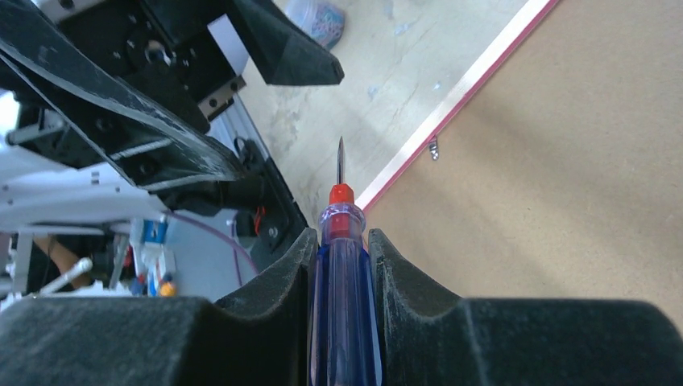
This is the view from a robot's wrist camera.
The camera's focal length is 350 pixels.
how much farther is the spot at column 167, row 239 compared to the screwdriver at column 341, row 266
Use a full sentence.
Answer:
The difference in camera distance, the spot at column 167, row 239 minus the screwdriver at column 341, row 266, is 0.76 meters.
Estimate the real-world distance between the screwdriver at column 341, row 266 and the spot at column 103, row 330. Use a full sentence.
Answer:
The estimated distance from the spot at column 103, row 330 to the screwdriver at column 341, row 266 is 0.09 meters.
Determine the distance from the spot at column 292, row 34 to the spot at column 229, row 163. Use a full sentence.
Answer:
Going straight from the spot at column 292, row 34 to the spot at column 229, row 163 covers 0.09 meters.
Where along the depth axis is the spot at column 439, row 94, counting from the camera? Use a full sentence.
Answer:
The spot at column 439, row 94 appears at a camera distance of 0.32 meters.
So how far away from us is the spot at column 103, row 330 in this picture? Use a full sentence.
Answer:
The depth of the spot at column 103, row 330 is 0.03 meters.
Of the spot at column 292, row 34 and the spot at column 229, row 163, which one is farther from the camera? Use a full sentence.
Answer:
Between the spot at column 229, row 163 and the spot at column 292, row 34, the more distant from the lens is the spot at column 292, row 34.
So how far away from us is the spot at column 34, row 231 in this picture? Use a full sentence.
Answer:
The spot at column 34, row 231 sits 0.93 meters from the camera.
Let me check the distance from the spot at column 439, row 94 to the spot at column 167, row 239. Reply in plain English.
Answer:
Straight-line distance, the spot at column 439, row 94 to the spot at column 167, row 239: 0.81 meters.
